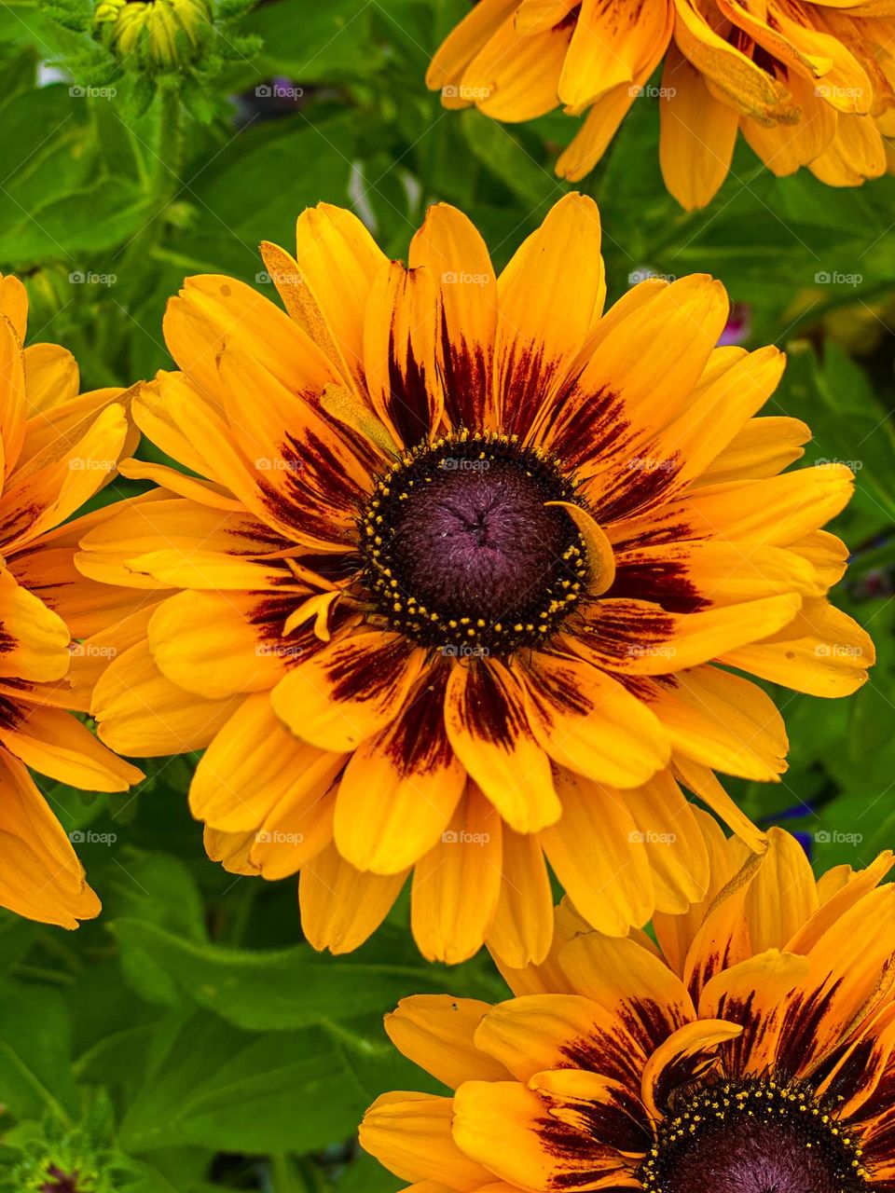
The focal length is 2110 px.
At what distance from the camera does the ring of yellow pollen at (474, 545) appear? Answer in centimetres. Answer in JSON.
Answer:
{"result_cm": 24.9}
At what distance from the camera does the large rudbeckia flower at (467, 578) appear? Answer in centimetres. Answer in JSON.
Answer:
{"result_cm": 24.9}
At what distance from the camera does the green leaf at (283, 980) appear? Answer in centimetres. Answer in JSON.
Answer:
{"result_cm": 28.1}
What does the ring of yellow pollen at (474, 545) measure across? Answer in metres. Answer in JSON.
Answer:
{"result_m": 0.027}
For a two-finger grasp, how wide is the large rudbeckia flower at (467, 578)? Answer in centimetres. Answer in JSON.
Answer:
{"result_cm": 9.3}
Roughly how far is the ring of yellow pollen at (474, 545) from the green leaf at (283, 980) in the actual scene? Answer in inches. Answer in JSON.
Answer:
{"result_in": 2.8}
